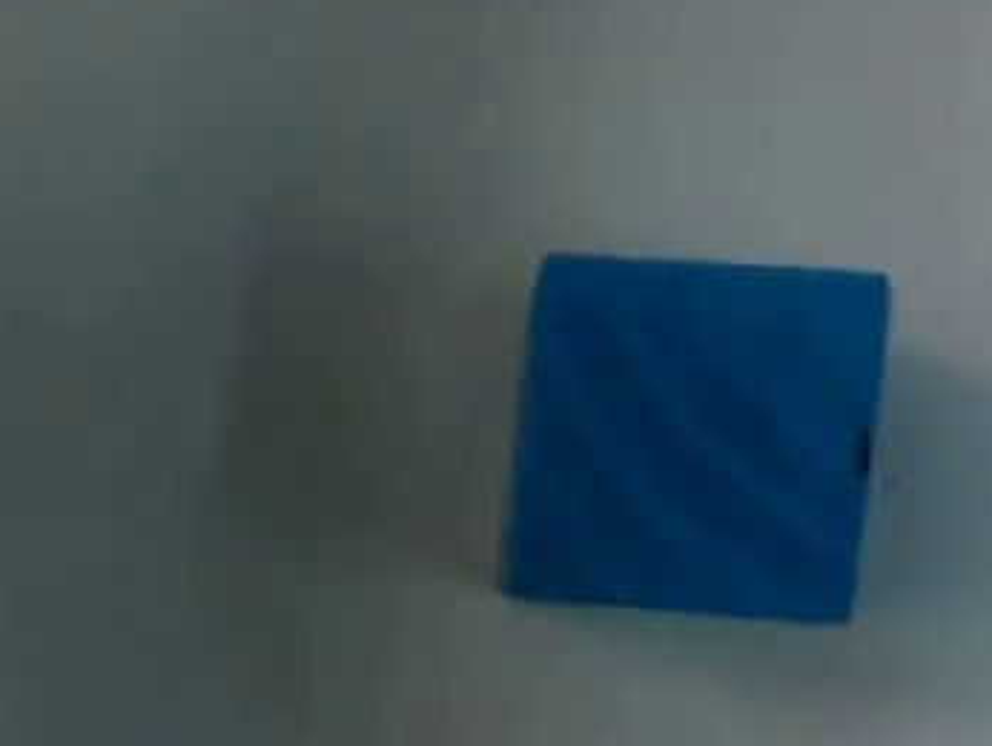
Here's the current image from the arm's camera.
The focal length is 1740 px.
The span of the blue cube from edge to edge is 0.049 m.
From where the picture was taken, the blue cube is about 0.249 m away.
